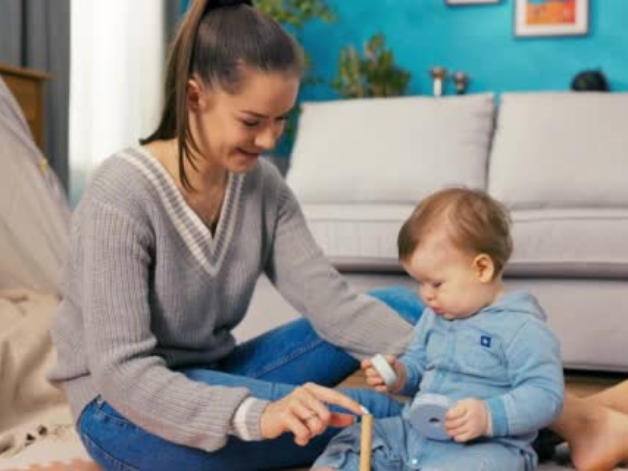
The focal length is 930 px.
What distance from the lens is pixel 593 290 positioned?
87.5 inches

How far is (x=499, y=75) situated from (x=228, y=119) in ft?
11.2

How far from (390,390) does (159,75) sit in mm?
3075

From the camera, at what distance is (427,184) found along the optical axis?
8.83 ft

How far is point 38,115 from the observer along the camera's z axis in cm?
304

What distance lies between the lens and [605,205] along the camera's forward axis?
2.51 meters

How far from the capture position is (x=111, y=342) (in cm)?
115

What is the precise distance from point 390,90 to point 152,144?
119 inches

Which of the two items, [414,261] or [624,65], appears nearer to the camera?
[414,261]

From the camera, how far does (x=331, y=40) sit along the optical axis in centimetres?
463

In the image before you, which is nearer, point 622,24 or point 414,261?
point 414,261

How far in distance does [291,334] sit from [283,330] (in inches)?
1.3

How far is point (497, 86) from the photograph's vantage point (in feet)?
14.4

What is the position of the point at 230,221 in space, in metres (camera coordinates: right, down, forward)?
(-0.12, -0.02, 1.35)

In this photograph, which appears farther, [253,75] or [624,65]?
[624,65]

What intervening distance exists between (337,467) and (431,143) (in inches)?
66.3

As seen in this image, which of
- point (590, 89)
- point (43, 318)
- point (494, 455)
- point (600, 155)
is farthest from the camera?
point (590, 89)

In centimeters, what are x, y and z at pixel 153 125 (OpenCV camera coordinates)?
(-69, -47, 404)

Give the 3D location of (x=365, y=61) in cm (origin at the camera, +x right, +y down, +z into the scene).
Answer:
(24, -82, 436)

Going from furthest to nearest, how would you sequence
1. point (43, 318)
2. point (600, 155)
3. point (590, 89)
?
point (590, 89)
point (600, 155)
point (43, 318)

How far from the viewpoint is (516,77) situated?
172 inches

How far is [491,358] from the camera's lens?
1.19 metres

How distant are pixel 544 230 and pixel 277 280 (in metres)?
0.99
